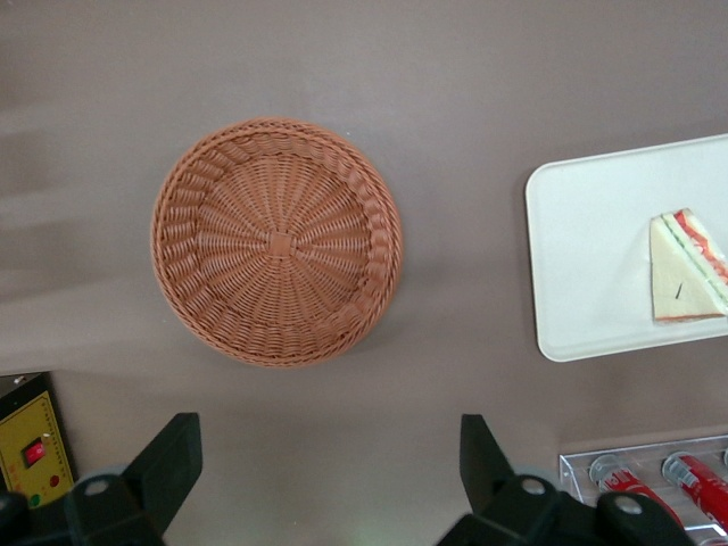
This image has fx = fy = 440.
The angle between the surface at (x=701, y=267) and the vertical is 41 degrees.
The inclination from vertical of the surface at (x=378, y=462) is 90 degrees.
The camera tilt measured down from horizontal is 79 degrees.
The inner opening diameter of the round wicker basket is 27.6 cm.
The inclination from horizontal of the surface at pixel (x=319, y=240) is 1 degree.
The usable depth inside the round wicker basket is 4.6 cm.
